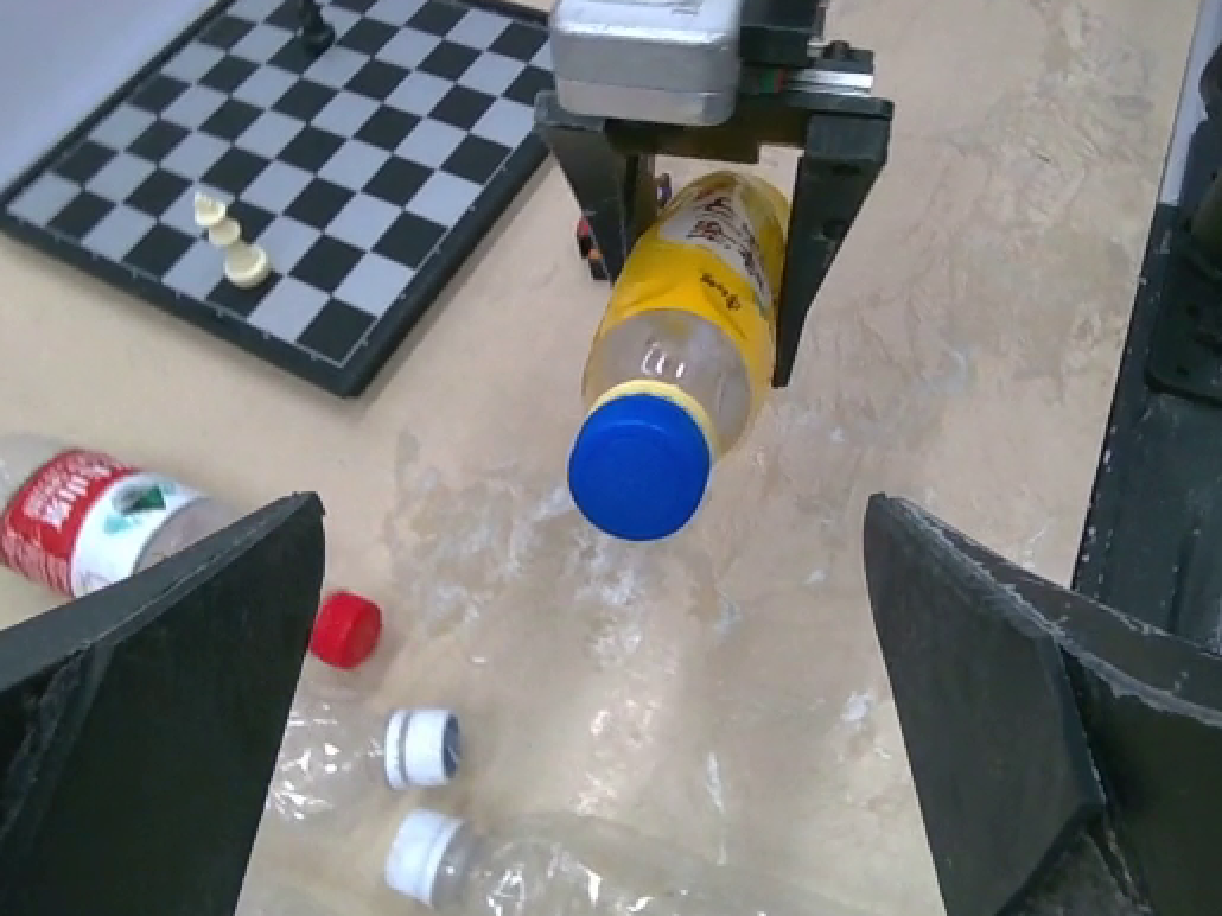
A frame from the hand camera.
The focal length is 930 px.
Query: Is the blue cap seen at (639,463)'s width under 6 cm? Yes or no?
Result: yes
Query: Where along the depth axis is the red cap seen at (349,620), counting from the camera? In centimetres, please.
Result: 40.1
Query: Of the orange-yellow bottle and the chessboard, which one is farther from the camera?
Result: chessboard
